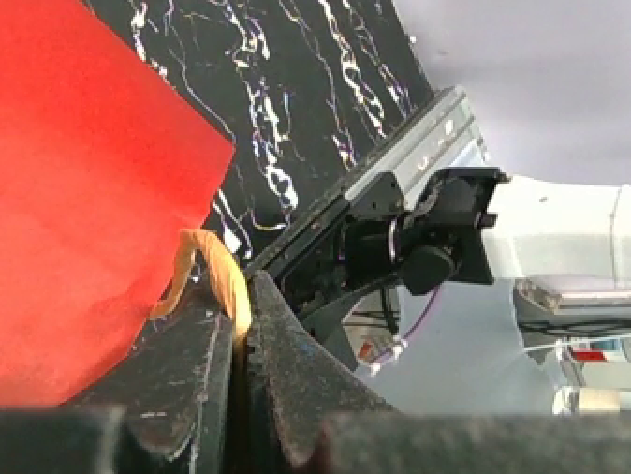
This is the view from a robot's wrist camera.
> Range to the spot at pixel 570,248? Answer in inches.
Around 20.1 in.
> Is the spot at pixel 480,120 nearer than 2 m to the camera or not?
Yes.
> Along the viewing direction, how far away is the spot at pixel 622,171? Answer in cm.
Around 80.1 cm.
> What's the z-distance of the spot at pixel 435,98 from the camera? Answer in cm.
Around 82.2 cm.
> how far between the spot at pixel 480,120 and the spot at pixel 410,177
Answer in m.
Around 0.154 m.
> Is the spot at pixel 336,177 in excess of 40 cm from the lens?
Yes.
